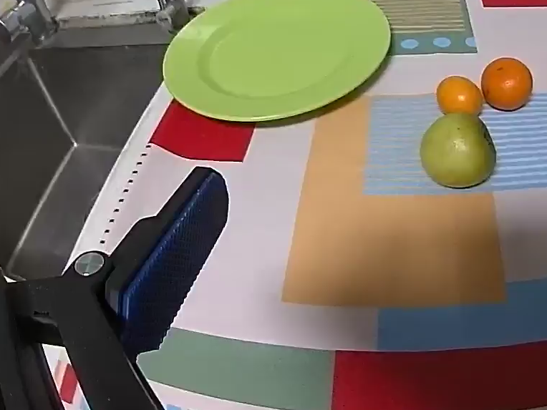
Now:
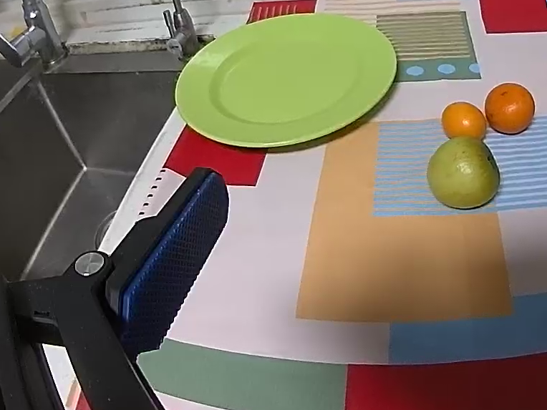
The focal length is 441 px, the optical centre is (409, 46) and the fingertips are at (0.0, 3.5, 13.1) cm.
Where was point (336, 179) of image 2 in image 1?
[326, 156]
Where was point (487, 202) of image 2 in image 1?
[481, 182]
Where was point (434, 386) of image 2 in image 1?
[425, 375]
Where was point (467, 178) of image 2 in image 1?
[462, 156]
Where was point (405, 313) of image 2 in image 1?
[395, 297]
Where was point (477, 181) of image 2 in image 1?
[472, 159]
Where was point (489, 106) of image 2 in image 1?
[485, 82]
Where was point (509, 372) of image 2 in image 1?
[502, 362]
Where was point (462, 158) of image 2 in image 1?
[456, 135]
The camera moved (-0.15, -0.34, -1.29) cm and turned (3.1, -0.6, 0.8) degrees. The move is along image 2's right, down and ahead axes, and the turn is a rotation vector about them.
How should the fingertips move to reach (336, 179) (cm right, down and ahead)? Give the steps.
Same point in image 1: (326, 156)
Lens distortion: small
Corrected for the turn = (326, 156) rotated by (-3.1, 0.6, -0.8) degrees = (331, 183)
Parallax in x = 331 - 336 = -5 px, too small to triangulate
Depth by eye: about 31.5 cm
Right of the camera: about -5.4 cm
Down from the camera: about 10.0 cm
Offset = (right, down, depth) - fingertips = (-5.4, 10.0, 31.5) - (0.0, 3.5, 13.1) = (-5.4, 6.5, 18.4) cm
Between the fingers? no
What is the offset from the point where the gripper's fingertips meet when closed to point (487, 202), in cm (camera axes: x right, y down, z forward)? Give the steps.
Same point in image 1: (481, 182)
Lens distortion: small
Corrected for the turn = (481, 182) rotated by (-3.1, 0.6, -0.8) degrees = (489, 208)
Parallax in y = 208 - 202 = 6 px, too small to triangulate
Depth by eye: about 29.0 cm
Right of the camera: about 5.4 cm
Down from the camera: about 10.9 cm
Offset = (right, down, depth) - fingertips = (5.4, 10.9, 29.0) - (0.0, 3.5, 13.1) = (5.4, 7.4, 15.9) cm
Between the fingers? no
